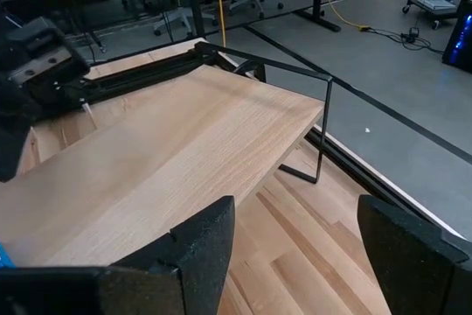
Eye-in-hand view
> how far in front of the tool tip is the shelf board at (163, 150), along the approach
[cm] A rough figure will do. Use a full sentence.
The gripper's remaining advance to be level with the shelf board at (163, 150) is 18 cm.
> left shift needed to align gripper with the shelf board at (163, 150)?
yes
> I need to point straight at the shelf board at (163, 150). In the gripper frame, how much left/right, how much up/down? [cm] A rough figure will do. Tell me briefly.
Move the gripper 12 cm left and 4 cm down.
